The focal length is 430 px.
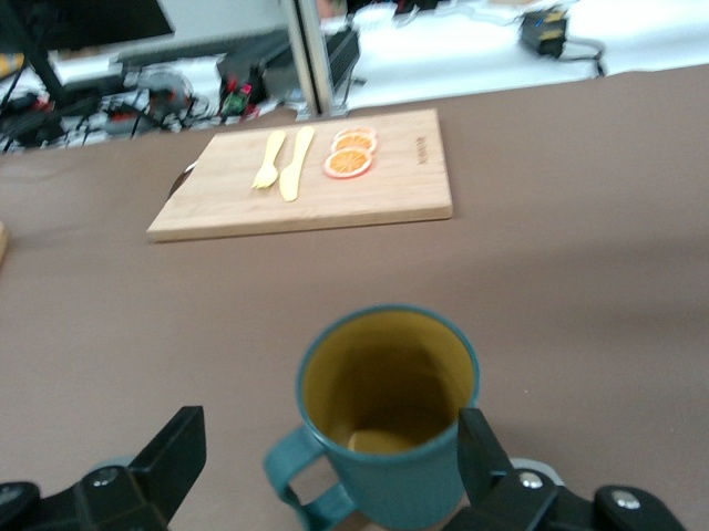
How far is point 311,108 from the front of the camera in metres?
0.658

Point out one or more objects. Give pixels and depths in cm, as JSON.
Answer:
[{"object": "cup", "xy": [388, 409], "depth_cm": 27.2}]

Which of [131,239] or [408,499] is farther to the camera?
[131,239]

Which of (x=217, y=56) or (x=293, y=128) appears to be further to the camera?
(x=217, y=56)

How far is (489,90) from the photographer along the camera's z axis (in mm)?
657

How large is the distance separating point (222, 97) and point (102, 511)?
0.771 m

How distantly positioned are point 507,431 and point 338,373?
0.115 m

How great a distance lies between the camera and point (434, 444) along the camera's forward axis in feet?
0.546

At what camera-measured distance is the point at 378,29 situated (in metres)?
1.070

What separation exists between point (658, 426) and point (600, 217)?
0.689 feet

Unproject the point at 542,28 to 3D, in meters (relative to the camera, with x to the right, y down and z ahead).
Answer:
(0.341, -0.448, 0.787)

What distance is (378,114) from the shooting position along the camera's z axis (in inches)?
25.53

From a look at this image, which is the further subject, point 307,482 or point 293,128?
point 293,128

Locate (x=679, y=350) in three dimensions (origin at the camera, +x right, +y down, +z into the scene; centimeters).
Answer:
(21.5, 5.3, 28.5)

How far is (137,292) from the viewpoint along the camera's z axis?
0.418 meters

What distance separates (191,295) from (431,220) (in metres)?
0.244

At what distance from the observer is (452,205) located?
1.463 ft

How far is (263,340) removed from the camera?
0.347m
